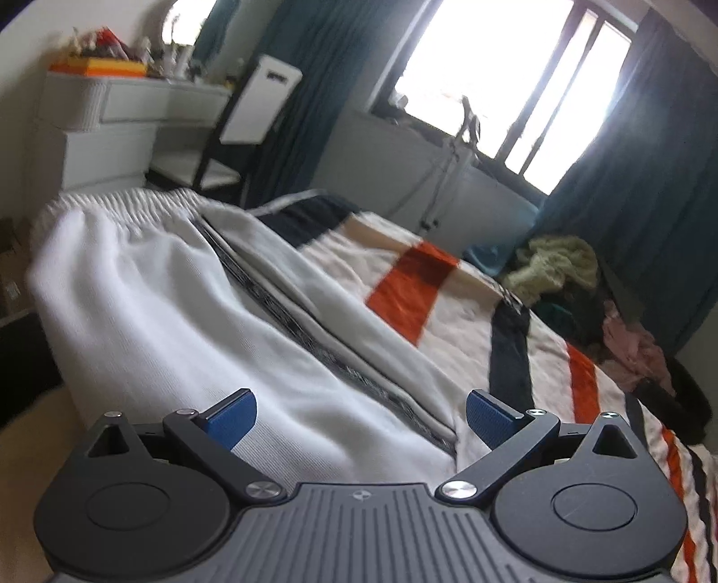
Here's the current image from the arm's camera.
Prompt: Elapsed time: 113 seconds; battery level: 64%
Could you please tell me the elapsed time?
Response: 113 seconds

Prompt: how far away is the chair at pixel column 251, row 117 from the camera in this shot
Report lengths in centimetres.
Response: It's about 111.7 cm away.

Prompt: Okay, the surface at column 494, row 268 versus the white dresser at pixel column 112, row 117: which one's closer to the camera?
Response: It's the white dresser at pixel column 112, row 117.

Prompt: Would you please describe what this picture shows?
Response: A gripper with two dark, blue-tipped fingers faces a bed with a striped cover and white bedding, with a white desk or dresser, a chair and a bright window with blue curtains behind it.

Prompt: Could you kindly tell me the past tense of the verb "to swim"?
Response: Swam

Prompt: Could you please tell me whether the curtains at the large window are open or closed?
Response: Open

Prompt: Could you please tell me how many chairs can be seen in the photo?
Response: There is one chair.

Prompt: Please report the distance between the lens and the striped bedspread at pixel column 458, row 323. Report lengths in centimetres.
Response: About 51.7 cm.

